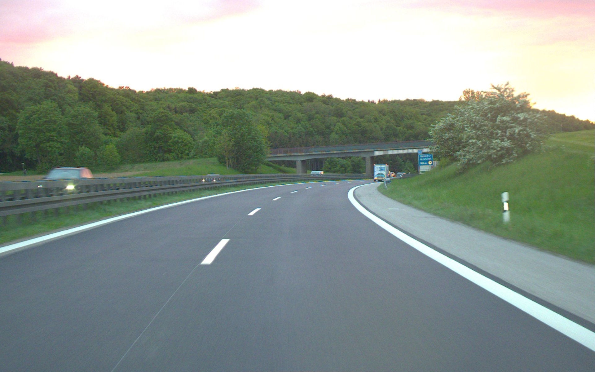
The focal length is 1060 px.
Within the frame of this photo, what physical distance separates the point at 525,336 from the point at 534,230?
42.6 feet

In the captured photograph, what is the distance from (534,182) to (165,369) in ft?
109

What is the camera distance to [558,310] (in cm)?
1137

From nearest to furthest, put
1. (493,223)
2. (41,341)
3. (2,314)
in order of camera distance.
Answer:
1. (41,341)
2. (2,314)
3. (493,223)

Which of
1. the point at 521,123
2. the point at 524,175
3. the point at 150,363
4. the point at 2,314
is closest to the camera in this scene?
the point at 150,363

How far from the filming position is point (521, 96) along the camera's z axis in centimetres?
5736

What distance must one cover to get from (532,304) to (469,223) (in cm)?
1688

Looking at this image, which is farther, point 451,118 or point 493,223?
point 451,118

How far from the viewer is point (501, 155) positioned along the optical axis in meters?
57.4

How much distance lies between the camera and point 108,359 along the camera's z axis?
8.37m

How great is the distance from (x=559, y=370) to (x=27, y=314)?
18.6 ft

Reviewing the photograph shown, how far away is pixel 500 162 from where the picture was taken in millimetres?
59274

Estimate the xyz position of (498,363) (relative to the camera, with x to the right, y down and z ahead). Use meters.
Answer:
(1.58, 1.40, 8.28)

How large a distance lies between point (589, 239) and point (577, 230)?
2.76ft

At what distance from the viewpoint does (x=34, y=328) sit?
33.0 feet

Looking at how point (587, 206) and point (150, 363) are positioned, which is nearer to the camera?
point (150, 363)

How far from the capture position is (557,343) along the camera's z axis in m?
9.28

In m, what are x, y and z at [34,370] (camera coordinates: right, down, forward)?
(-1.95, 1.40, 7.92)

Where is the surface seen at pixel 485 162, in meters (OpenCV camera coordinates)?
(11.42, -1.18, 63.83)

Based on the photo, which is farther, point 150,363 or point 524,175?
point 524,175

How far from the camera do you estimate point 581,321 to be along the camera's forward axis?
34.4ft

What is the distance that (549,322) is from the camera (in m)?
10.5

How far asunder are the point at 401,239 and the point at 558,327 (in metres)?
12.4
